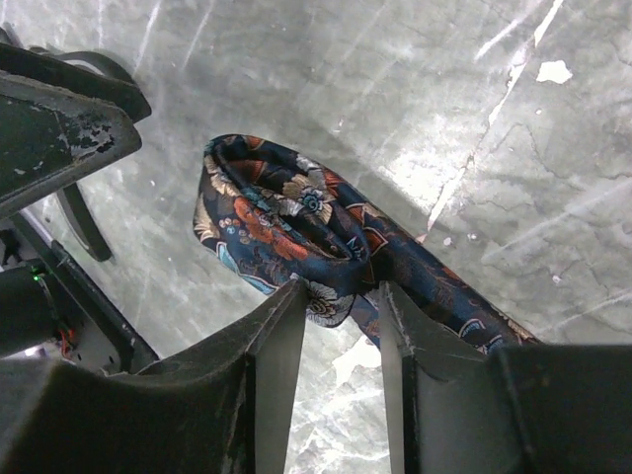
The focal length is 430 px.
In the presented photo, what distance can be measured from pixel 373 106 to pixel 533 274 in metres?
0.078

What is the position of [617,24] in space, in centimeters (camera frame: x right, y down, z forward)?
(7.6, -5.4, 10.0)

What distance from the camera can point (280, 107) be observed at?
0.177m

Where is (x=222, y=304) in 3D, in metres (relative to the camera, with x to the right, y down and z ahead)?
(-0.050, 0.037, 0.238)

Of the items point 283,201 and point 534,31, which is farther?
point 283,201

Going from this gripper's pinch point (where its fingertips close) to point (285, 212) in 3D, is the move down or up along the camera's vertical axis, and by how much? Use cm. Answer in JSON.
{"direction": "up", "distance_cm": 2.6}

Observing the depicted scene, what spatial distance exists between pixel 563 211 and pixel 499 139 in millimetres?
29

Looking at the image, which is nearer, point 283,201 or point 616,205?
point 616,205

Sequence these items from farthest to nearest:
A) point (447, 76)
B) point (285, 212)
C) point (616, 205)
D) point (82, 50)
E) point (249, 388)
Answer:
1. point (82, 50)
2. point (285, 212)
3. point (447, 76)
4. point (616, 205)
5. point (249, 388)

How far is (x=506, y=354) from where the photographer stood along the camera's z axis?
0.108 ft

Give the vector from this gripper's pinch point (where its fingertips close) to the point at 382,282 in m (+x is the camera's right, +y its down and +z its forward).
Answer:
(0.012, -0.003, -0.013)

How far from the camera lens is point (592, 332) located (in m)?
0.121

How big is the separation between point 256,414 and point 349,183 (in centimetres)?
10.3

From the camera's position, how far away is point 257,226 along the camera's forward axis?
0.474 ft

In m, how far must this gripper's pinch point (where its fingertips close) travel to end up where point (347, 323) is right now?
0.040

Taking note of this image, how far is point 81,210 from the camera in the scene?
30.6 cm

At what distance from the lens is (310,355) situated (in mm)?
204

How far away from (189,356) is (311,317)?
7.1 centimetres

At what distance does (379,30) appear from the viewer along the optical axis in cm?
14.1

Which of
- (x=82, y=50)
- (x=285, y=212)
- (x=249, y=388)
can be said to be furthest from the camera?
(x=82, y=50)

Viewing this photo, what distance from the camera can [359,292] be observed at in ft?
0.494

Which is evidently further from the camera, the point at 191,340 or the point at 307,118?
the point at 191,340

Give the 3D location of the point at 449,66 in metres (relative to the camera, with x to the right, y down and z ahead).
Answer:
(0.042, -0.053, 0.129)

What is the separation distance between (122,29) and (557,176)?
22.3cm

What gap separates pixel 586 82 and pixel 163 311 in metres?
0.257

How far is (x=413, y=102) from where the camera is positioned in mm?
140

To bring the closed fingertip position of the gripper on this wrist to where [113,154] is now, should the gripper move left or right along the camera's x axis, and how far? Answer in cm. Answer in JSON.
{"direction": "left", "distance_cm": 6.7}
